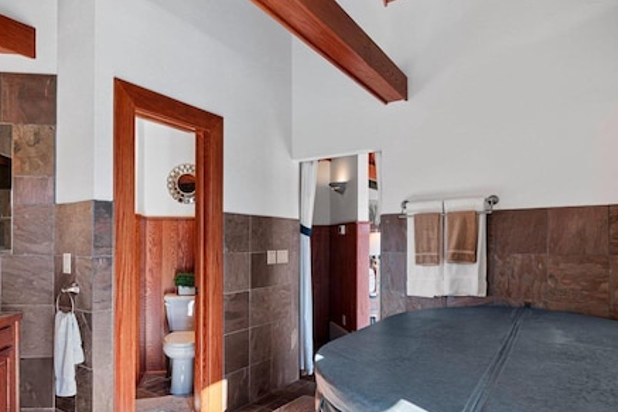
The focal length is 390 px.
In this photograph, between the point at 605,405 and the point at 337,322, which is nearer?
the point at 605,405

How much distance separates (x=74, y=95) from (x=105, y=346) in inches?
55.2

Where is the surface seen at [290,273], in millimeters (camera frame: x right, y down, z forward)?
(-176, 612, 3469)

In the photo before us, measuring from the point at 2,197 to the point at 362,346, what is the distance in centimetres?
223

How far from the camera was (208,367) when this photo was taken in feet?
8.44

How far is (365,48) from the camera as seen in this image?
2.37 metres

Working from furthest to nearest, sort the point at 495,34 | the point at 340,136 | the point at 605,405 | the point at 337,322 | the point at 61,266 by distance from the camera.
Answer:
the point at 337,322, the point at 340,136, the point at 495,34, the point at 61,266, the point at 605,405

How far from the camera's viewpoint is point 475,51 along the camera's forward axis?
285 centimetres

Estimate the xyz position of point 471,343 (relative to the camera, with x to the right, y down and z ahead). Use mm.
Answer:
(639, 550, 1584)

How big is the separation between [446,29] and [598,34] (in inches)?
34.6

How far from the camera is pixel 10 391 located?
6.57 ft

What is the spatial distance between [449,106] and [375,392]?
7.69ft

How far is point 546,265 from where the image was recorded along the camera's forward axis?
2466 mm

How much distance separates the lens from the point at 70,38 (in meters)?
2.23

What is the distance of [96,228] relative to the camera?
2.00 meters

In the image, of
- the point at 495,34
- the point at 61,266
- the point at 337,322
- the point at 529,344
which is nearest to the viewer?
the point at 529,344

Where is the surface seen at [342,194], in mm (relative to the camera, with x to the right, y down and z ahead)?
(382, -118, 4782)

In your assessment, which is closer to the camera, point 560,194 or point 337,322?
point 560,194

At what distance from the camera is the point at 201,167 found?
9.01 ft

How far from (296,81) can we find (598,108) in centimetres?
217

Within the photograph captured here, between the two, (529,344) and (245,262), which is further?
(245,262)

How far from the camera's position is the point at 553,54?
2.60 metres

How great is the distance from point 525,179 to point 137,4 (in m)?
2.55
